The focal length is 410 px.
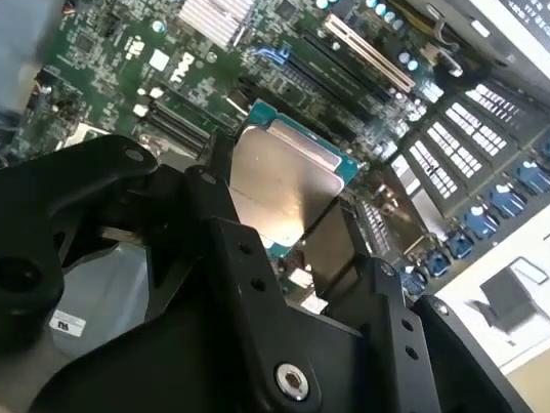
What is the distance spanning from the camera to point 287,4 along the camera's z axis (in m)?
0.298

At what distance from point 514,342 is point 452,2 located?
0.509 m

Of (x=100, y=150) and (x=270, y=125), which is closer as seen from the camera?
(x=100, y=150)

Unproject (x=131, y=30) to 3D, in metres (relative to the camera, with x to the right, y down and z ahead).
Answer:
(-0.111, -0.136, 0.306)

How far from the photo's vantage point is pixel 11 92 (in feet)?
1.129

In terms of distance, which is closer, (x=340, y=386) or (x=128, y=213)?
(x=340, y=386)

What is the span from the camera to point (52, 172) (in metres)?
0.084

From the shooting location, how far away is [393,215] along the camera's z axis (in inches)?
12.65

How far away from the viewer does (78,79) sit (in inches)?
12.81

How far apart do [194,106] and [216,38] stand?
5.9 centimetres

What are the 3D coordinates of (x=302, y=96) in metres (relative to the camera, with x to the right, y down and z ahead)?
(0.023, -0.091, 0.335)

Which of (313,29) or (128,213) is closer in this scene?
(128,213)

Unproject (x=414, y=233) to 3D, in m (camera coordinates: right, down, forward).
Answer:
(0.100, 0.019, 0.293)

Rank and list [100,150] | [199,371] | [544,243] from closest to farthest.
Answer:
[199,371] < [100,150] < [544,243]

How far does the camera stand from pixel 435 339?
0.108 m

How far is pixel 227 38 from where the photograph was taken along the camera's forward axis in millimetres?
306

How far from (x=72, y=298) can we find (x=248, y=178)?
0.877ft

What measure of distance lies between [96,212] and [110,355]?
0.139 feet

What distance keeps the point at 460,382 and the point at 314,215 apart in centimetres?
7.4

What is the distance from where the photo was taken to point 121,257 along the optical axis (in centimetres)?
40.4

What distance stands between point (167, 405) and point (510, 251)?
0.231 metres

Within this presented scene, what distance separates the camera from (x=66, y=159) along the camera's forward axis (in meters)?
0.089

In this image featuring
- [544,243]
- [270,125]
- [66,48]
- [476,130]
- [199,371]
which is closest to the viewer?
[199,371]
